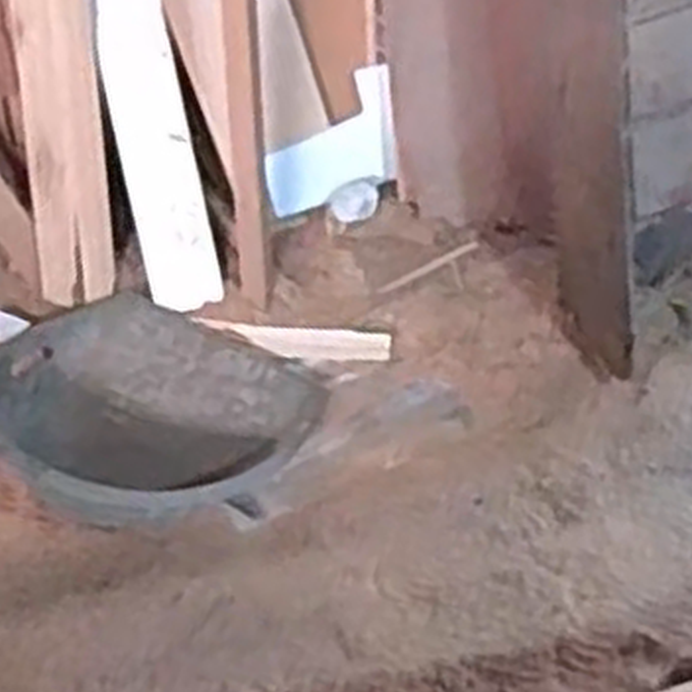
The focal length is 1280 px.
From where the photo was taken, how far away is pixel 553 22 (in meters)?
1.758

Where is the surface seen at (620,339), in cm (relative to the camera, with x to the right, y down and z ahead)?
(38.9, -1.0, 179.2)

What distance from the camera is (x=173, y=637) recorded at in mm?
1680

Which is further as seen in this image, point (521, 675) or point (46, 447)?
point (46, 447)

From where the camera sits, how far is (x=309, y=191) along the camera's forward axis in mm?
2030

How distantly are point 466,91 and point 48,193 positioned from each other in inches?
25.77

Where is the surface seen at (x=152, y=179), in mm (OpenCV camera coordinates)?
(-286, -246, 1946)

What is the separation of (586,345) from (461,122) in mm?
440

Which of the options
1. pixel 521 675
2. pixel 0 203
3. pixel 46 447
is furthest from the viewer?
pixel 0 203

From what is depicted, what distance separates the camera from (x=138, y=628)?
5.532 ft

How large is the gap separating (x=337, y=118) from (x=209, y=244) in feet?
0.946

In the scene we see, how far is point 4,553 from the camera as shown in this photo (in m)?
1.754

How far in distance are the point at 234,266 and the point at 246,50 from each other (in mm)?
326

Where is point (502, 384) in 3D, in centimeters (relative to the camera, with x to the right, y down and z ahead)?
(22.7, 5.6, 184.4)

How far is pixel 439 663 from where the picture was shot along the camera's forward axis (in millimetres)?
1614

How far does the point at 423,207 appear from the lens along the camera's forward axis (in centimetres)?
208.7

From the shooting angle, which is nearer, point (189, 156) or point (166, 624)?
point (166, 624)

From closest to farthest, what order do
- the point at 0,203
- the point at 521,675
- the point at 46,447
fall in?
the point at 521,675
the point at 46,447
the point at 0,203

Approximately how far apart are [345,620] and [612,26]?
84.9cm

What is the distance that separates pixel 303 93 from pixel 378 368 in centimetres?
44.4

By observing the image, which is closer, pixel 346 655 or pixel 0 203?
pixel 346 655

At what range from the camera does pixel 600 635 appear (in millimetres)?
1634

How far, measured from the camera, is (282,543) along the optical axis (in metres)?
1.729
